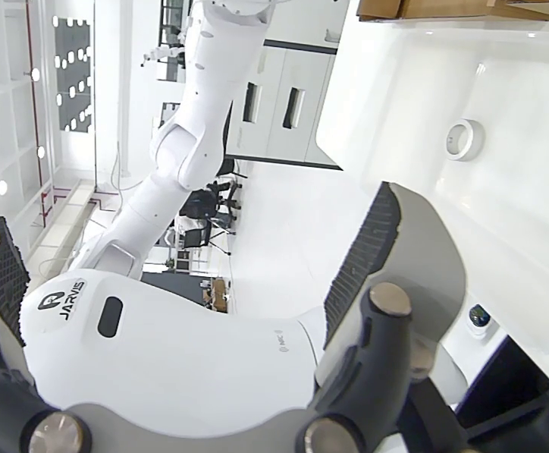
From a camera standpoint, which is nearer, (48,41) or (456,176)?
(456,176)

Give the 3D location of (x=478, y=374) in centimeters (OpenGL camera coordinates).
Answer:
(24.6, -18.3, -50.7)

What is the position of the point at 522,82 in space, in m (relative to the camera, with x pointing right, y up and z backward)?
(0.252, 0.147, -0.405)

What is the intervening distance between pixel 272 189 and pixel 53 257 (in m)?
4.246

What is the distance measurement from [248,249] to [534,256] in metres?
4.447

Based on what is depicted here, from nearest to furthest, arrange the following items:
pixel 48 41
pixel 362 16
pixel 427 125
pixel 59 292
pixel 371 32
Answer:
1. pixel 59 292
2. pixel 427 125
3. pixel 362 16
4. pixel 371 32
5. pixel 48 41

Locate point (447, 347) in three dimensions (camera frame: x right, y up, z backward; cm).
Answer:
(23.5, -17.0, -56.9)

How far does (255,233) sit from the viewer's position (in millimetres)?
4517

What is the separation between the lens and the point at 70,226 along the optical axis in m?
5.982

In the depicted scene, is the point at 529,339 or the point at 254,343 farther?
the point at 254,343

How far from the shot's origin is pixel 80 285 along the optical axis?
0.446m

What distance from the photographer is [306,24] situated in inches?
40.12

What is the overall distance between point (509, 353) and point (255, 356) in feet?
0.927

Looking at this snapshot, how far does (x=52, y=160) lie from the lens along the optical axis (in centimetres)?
596.5

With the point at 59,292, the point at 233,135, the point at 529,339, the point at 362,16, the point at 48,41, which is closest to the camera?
the point at 529,339

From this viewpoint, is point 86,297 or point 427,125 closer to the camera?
point 86,297

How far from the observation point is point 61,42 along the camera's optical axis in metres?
5.303

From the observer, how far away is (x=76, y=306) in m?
0.412

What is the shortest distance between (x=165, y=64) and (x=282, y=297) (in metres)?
4.321

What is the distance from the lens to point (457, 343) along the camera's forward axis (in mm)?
553

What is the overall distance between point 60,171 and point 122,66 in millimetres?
2357

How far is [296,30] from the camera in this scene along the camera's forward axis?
1.018 metres

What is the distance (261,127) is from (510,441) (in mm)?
919
